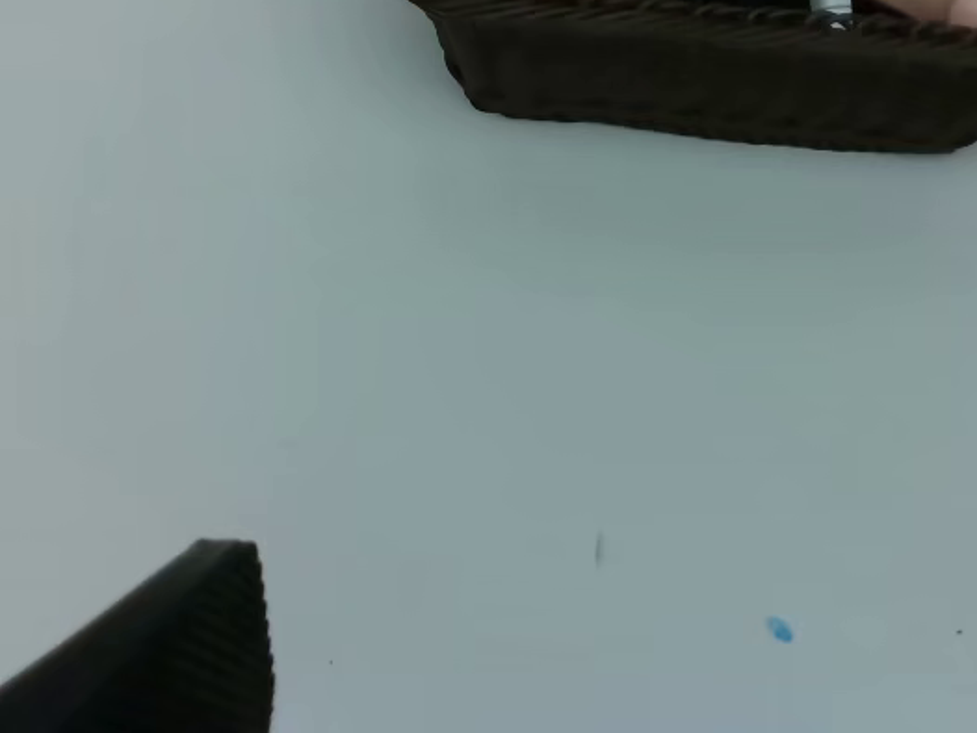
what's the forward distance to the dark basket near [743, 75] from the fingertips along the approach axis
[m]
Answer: 0.334 meters ahead.
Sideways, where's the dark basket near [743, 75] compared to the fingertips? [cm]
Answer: Should be 5.3 centimeters right.
